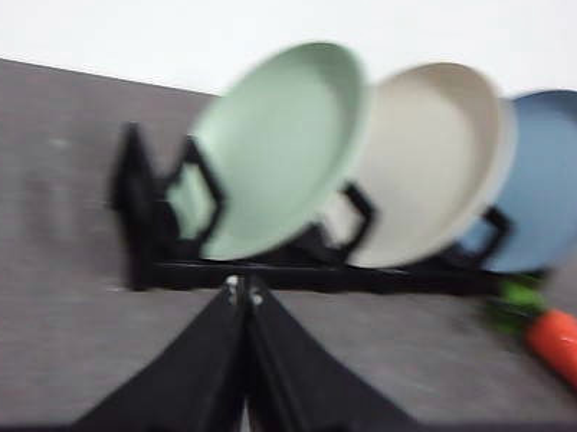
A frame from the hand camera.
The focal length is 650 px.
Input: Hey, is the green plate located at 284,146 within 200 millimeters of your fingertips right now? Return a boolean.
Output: false
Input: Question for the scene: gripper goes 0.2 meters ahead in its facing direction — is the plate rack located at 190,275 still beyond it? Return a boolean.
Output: true
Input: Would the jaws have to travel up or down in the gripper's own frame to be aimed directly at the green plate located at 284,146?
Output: down
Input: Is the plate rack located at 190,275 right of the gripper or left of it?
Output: left
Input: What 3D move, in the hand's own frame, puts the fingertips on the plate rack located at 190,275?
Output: left by 41 millimeters, down by 179 millimeters and forward by 321 millimeters
